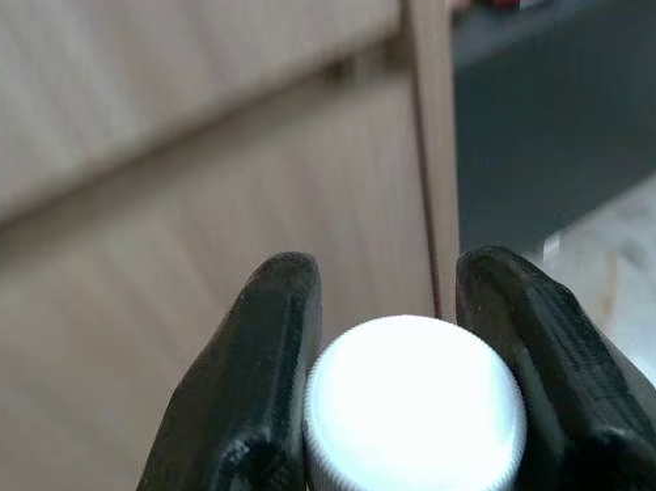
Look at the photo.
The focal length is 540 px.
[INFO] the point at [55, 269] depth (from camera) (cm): 19.5
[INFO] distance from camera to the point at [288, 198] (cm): 23.0
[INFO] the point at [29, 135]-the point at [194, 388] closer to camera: point at [194, 388]
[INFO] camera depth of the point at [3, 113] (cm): 15.3
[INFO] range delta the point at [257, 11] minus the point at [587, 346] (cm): 10.6
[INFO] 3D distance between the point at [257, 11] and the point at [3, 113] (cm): 8.1
